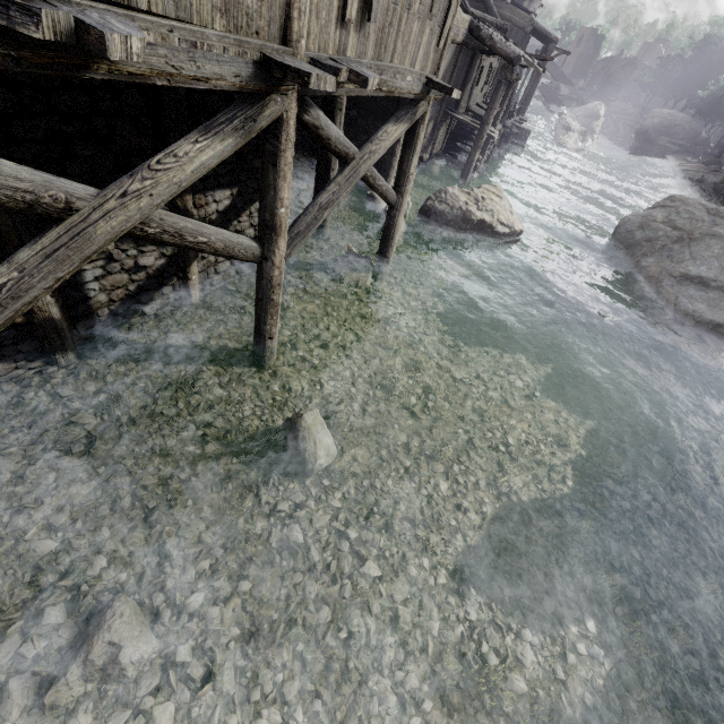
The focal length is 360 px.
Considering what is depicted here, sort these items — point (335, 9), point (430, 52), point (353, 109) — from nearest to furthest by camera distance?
point (335, 9) → point (430, 52) → point (353, 109)

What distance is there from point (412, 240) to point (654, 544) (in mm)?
10204

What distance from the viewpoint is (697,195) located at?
29.9 m

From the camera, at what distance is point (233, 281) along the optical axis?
832cm

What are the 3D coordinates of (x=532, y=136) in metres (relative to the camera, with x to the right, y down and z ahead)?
(16.70, -22.13, 35.50)

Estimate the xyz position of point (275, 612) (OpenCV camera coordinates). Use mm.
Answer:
(-1045, 3026, 4371)

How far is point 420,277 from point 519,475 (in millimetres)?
6401

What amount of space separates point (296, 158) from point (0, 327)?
12696mm

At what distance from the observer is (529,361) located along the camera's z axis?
9570 millimetres

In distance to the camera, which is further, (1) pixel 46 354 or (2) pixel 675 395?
(2) pixel 675 395

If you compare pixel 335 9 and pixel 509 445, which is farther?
pixel 509 445

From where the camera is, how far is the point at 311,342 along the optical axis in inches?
306

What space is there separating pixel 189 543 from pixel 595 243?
67.5 ft

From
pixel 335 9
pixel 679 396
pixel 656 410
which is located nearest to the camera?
pixel 335 9

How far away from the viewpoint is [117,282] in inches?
237

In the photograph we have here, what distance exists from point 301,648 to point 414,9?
8978 millimetres

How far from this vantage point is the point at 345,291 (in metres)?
9.39

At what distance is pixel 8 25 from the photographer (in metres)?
2.01

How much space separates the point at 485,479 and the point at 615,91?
10140 cm

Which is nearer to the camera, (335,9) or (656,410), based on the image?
(335,9)

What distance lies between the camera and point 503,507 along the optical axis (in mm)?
6270

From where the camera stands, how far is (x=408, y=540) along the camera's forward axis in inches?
214

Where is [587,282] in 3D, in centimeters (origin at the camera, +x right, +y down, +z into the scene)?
(892, -315, 1431)
